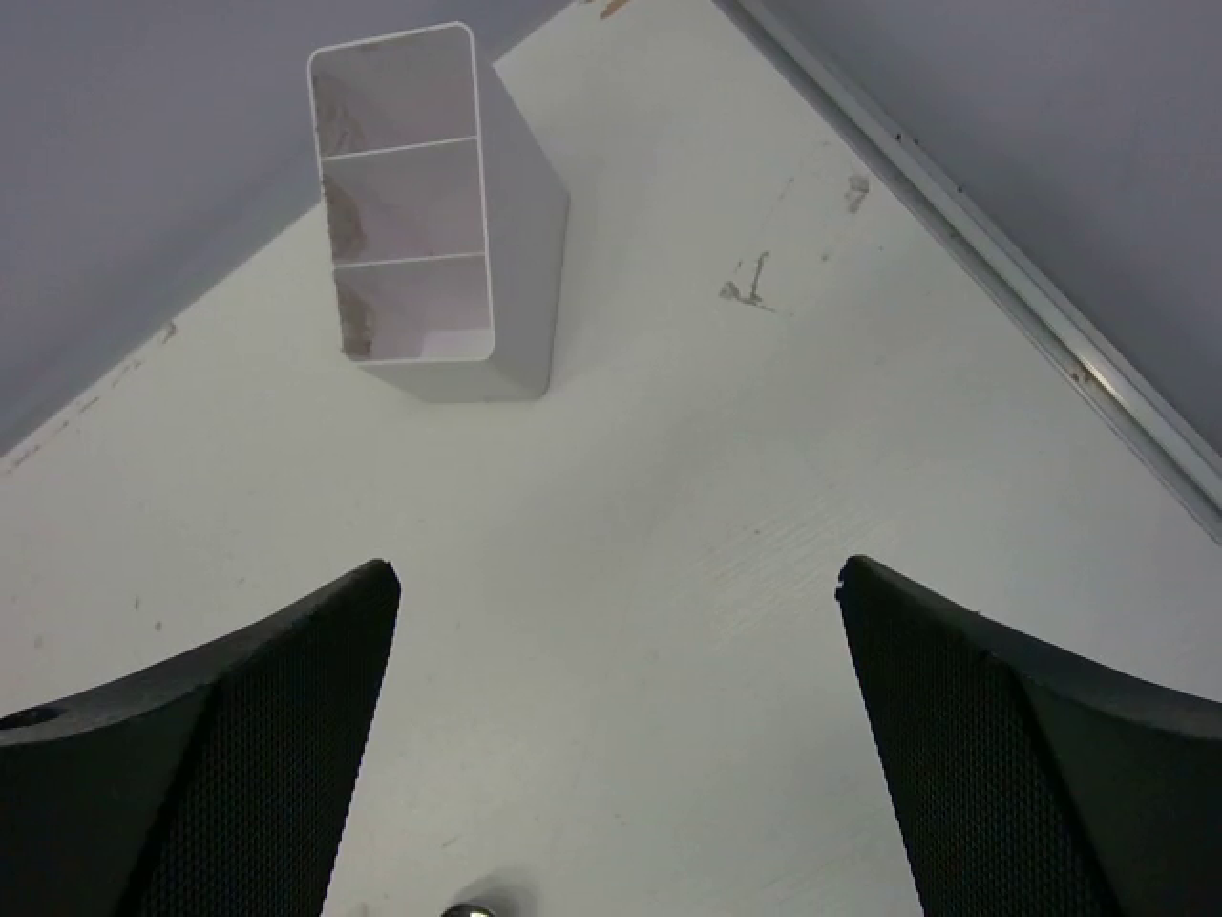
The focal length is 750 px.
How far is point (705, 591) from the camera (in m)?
0.39
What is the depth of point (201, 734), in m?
0.08
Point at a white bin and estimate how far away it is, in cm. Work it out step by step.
Position in the image: (447, 201)
Endpoints: (329, 232), (567, 200)
Apparent size = √((567 − 329)² + (232 − 200)²) = 240 px
Physical size ≈ 14.1 cm
Depth = focal length × physical size / apparent size = 750 × 14.1 / 240 = 44.1 cm
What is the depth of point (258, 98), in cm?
49.4
